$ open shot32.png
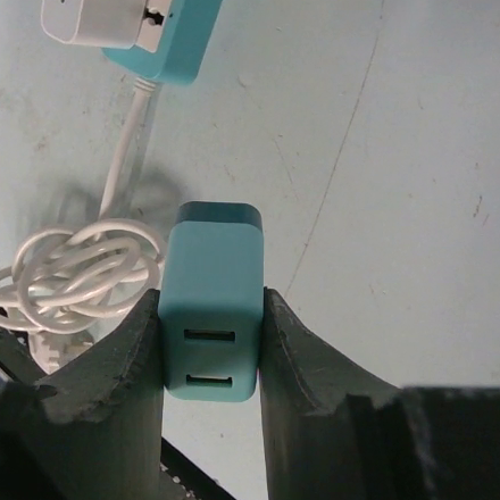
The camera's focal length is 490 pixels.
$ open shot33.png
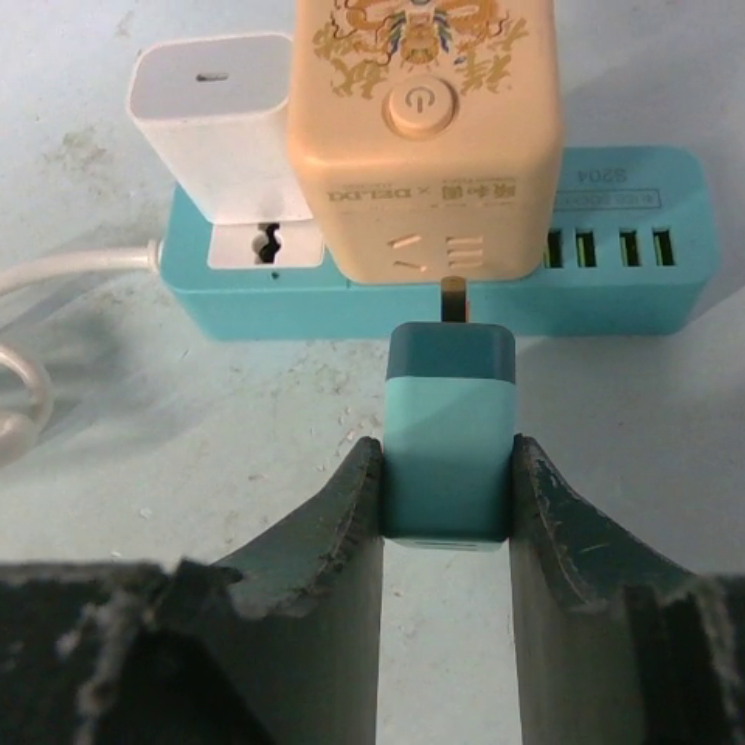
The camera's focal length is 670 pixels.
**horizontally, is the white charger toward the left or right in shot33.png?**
left

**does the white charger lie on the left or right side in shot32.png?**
left

